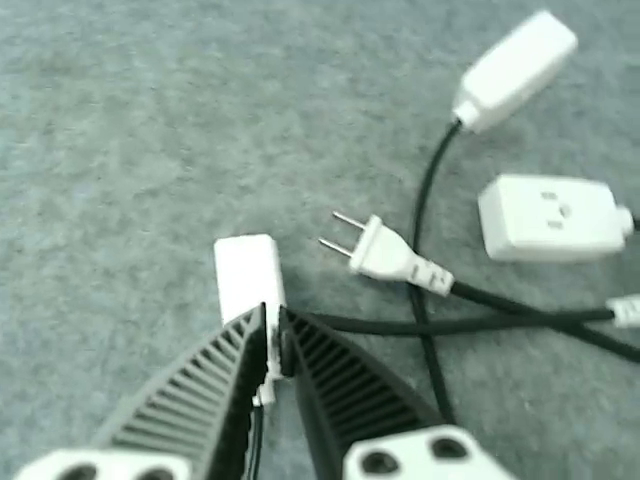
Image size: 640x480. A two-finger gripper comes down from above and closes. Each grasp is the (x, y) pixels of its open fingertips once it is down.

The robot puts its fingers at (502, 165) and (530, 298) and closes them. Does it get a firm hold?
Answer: Yes

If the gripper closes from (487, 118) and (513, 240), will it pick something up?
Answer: No

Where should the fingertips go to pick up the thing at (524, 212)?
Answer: [[538, 173], [558, 290]]

